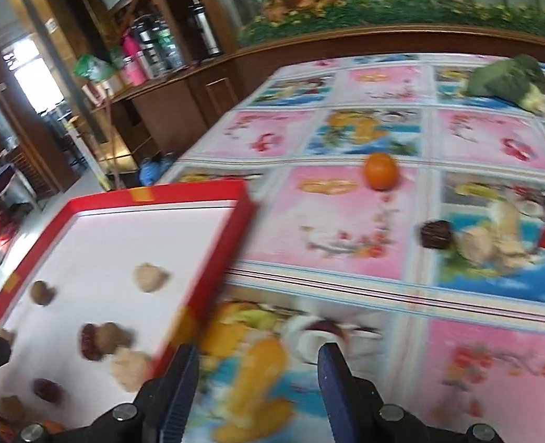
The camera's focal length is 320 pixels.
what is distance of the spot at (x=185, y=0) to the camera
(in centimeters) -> Approximately 131 cm.
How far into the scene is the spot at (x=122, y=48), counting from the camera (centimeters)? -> Somewhere near 168 cm.
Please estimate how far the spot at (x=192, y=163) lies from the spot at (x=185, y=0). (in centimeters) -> Just about 144 cm.
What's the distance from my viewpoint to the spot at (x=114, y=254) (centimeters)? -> It's roughly 28 cm from the lens.
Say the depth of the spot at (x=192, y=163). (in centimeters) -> 39 cm or so.
